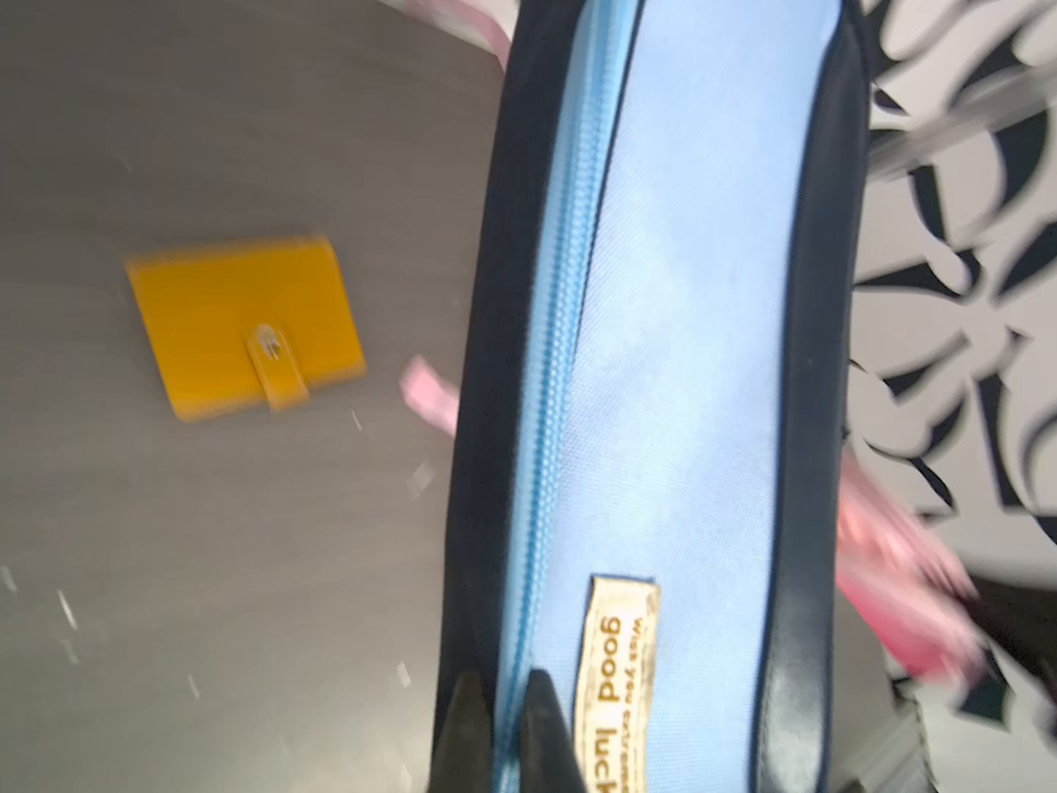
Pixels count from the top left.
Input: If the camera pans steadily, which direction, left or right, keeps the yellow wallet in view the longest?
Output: Left
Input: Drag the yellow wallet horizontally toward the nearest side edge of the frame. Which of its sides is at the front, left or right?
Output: Left
